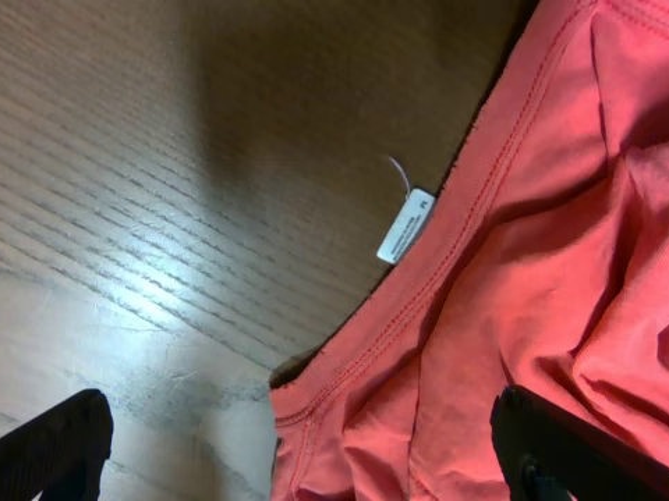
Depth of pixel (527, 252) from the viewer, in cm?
About 17.6 cm.
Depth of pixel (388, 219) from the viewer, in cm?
About 18.7 cm.
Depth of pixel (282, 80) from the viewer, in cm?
About 16.4 cm.
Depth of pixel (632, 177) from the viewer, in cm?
About 16.8 cm.
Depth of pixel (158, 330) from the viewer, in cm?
About 18.4 cm.
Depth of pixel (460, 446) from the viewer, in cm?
About 19.8 cm.
